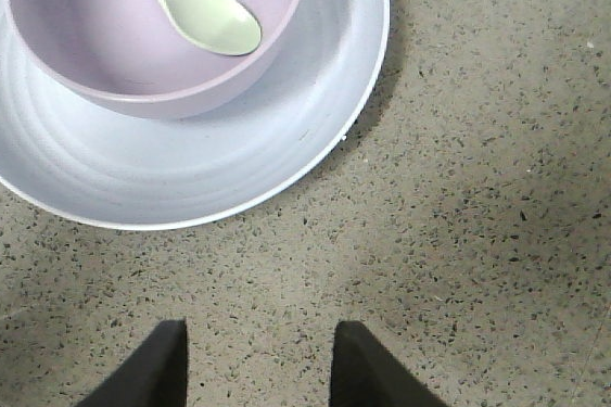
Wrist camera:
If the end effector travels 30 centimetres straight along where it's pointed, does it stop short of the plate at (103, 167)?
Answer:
No.
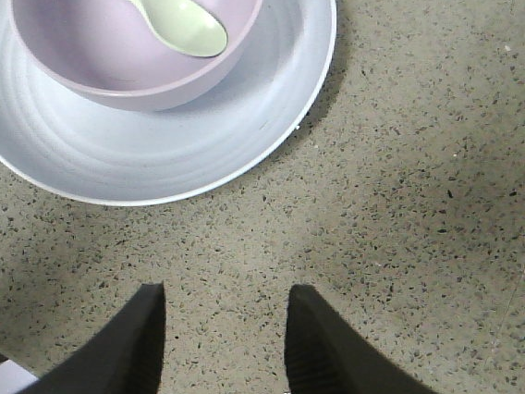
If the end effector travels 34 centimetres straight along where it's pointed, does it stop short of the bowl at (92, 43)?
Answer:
No.
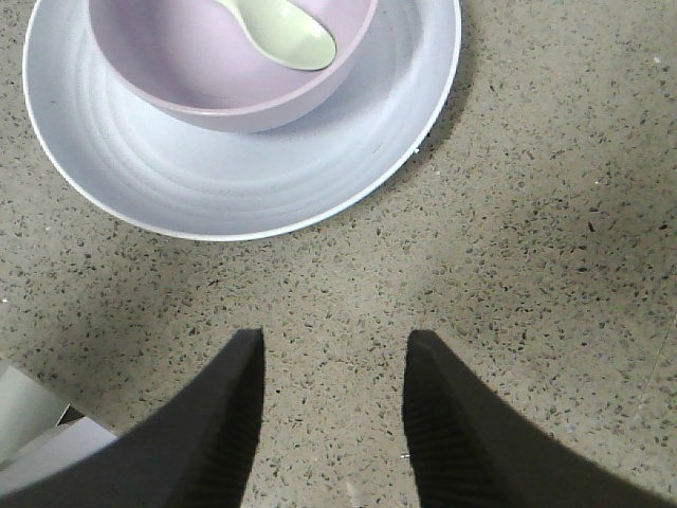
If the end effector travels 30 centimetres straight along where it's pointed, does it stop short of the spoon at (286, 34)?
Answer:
No.
